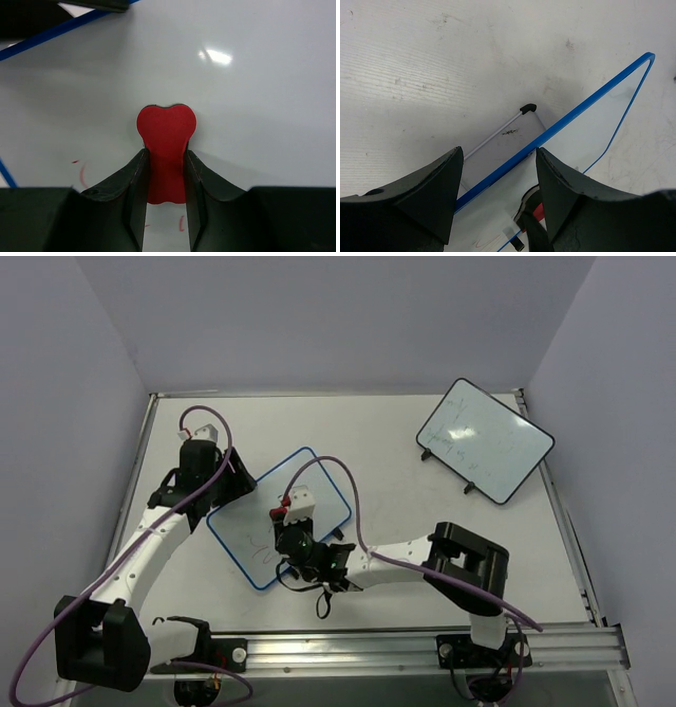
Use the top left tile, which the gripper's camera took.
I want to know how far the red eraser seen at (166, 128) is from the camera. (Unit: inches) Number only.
5.3
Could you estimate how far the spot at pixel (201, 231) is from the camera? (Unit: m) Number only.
0.065
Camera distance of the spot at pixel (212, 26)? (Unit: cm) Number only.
13.6
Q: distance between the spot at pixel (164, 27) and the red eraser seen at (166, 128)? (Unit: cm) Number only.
6.6
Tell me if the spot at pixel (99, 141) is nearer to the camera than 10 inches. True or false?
True
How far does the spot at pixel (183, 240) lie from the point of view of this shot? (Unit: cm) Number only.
17.2
